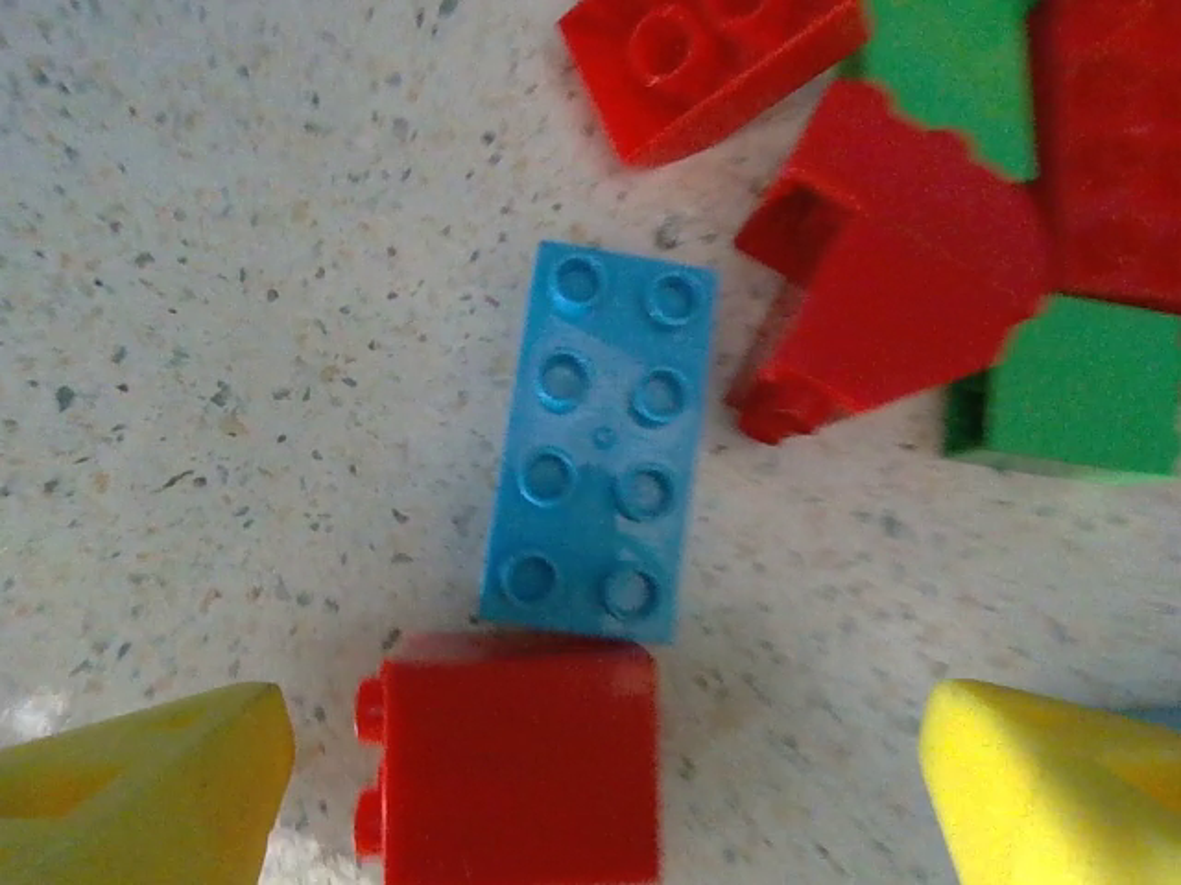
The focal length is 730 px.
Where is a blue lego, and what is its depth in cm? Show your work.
Pixel: (604, 419)
Endpoints: (575, 631), (625, 255)
Apparent size = sqrt((625 - 575)^2 + (631 - 255)^2) = 379 px
Actual size ≈ 6.2 cm
Distance from the camera = focal length * actual size / apparent size = 730 * 6.2 / 379 = 11.9 cm
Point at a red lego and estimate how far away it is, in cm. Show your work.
Pixel: (519, 738)
Endpoints: (384, 759), (656, 759)
Apparent size = 656 - 384 = 272 px
Actual size ≈ 3.7 cm
Distance from the camera = focal length * actual size / apparent size = 730 * 3.7 / 272 = 9.9 cm
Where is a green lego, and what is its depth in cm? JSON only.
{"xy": [1080, 401], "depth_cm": 13.1}
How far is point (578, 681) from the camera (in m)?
0.102
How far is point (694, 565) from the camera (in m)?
0.137
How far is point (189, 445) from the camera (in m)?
0.130
